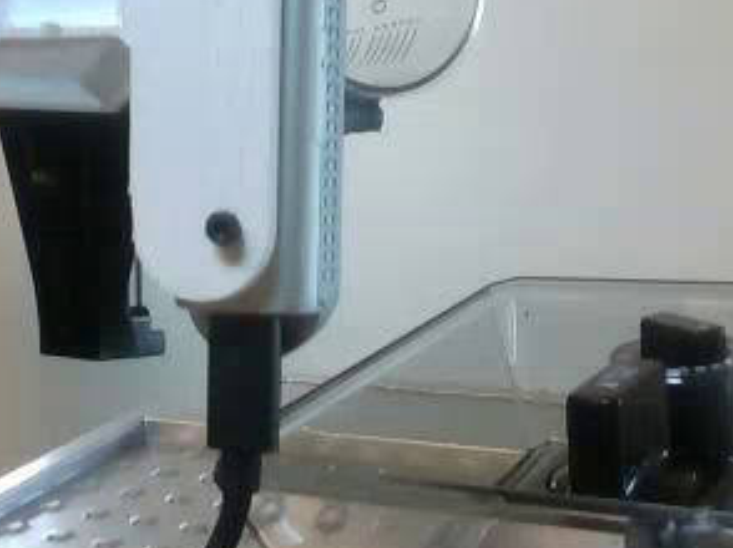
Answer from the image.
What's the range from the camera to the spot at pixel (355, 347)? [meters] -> Depth: 1.294 m.
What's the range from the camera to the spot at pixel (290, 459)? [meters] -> Depth: 0.318 m.
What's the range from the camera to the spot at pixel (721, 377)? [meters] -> Depth: 0.364 m.
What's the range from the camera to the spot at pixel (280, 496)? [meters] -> Depth: 0.315 m.
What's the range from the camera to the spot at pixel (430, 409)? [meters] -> Depth: 0.392 m.
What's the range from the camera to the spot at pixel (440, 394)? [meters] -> Depth: 0.398 m.
